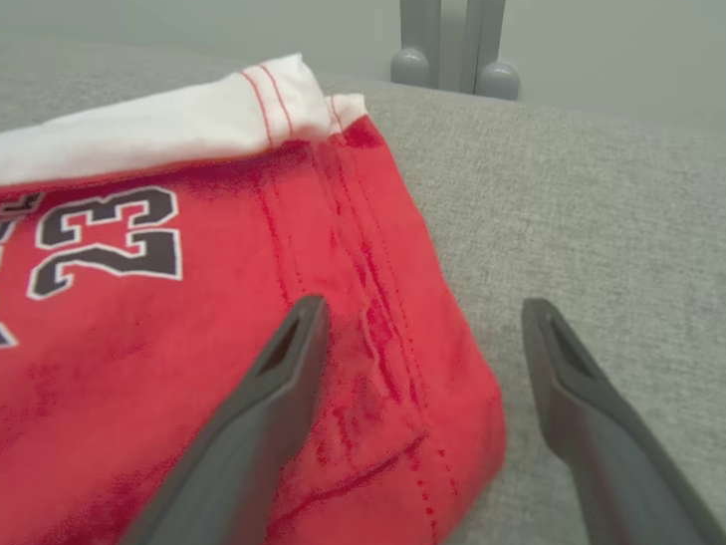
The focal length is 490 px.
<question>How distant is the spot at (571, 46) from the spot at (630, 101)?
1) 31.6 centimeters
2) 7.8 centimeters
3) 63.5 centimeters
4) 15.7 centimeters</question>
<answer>2</answer>
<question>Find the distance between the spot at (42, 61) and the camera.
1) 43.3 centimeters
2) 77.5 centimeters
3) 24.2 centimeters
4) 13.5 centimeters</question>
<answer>3</answer>
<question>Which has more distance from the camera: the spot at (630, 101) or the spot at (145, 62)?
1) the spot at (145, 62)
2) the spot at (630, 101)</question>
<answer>2</answer>
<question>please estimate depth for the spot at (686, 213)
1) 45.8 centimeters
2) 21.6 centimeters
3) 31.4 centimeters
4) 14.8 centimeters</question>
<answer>4</answer>
